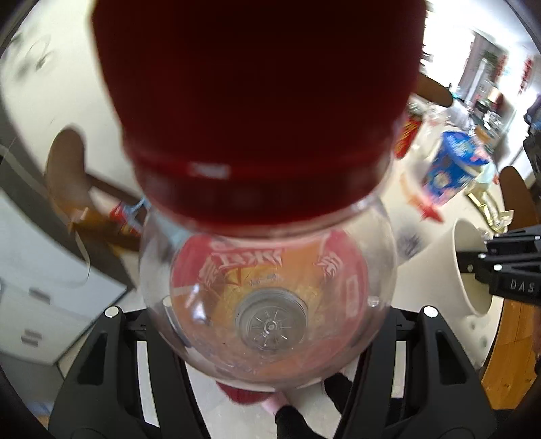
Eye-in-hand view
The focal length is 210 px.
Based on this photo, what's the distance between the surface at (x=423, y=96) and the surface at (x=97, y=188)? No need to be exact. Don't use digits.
One hundred forty-three centimetres
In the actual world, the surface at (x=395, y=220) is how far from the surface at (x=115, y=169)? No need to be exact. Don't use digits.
One hundred seven centimetres
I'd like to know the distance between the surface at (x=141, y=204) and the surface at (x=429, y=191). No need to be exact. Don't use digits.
Eighty-one centimetres
